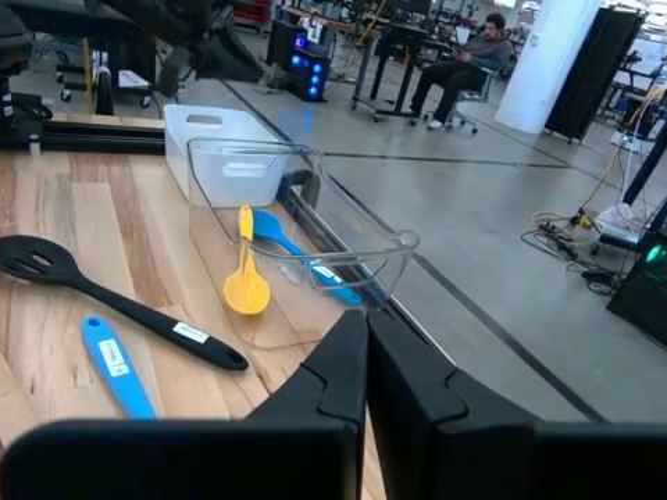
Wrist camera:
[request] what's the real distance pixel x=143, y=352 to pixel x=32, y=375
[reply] approximately 7.7 cm
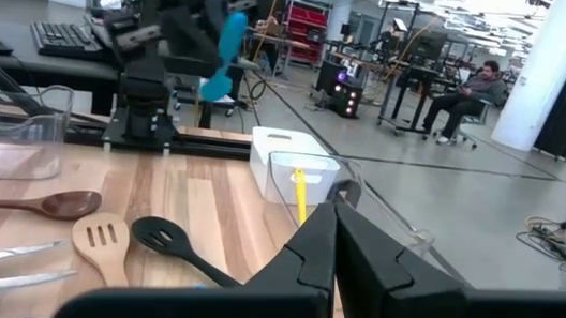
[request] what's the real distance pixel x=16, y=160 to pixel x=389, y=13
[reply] approximately 591.2 cm
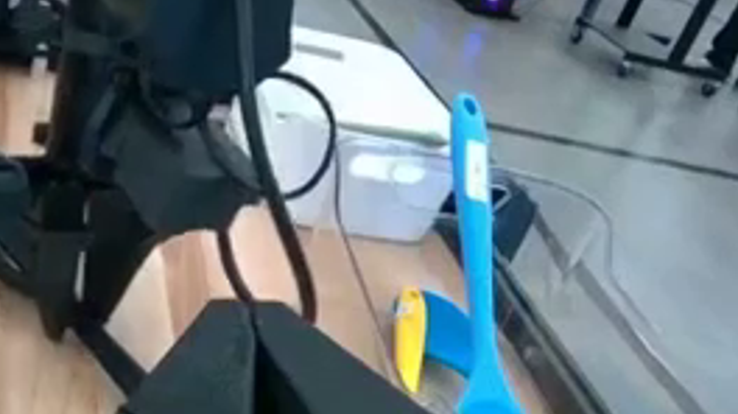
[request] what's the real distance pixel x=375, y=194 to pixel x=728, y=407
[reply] approximately 213.9 cm
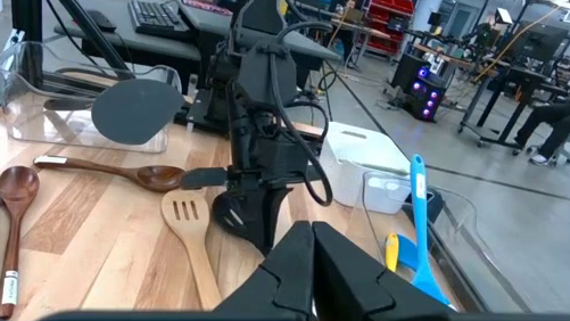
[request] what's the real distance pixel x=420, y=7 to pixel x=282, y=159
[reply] approximately 549.5 cm
